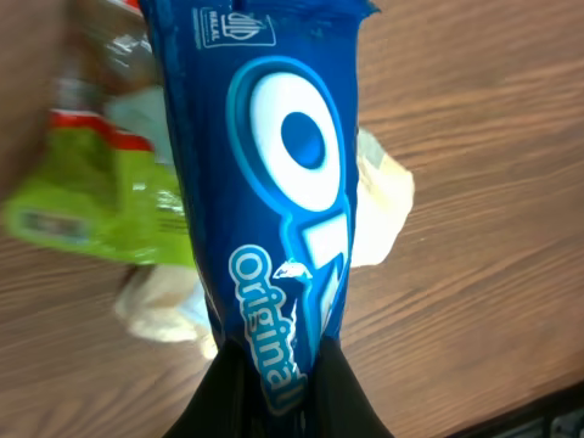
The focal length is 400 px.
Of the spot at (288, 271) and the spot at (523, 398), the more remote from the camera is the spot at (523, 398).
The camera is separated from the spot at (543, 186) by 36.2 centimetres.
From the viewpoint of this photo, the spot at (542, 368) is 45.0 centimetres away.
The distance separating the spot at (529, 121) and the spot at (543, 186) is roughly 6.6 centimetres.
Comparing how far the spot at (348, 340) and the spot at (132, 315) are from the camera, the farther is the spot at (348, 340).
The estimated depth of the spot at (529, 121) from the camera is 33.4 centimetres.
